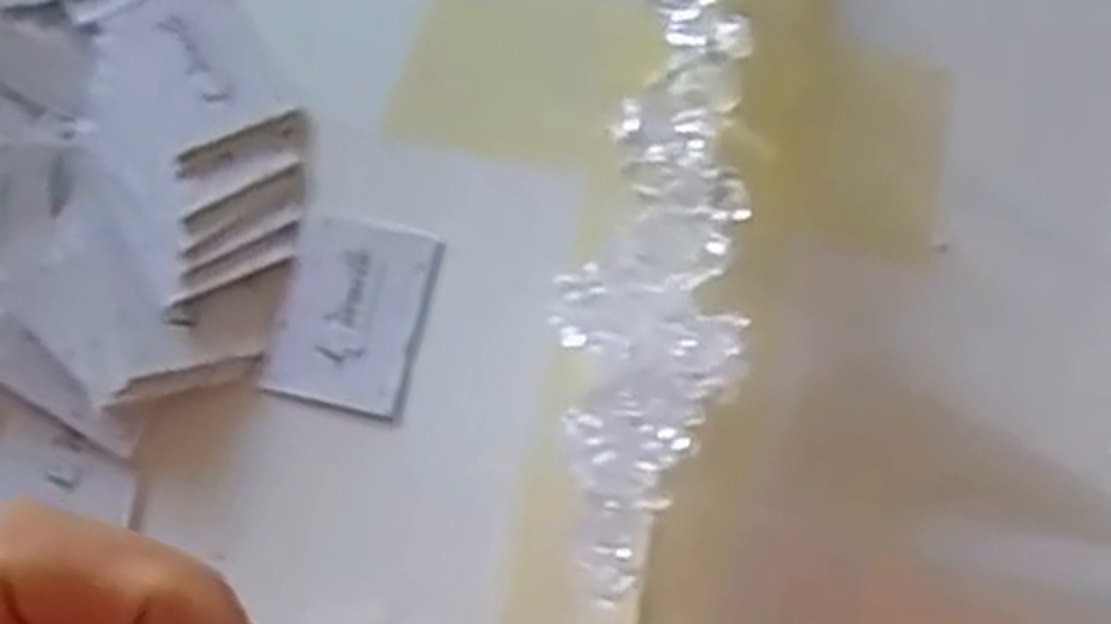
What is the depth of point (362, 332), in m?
0.308
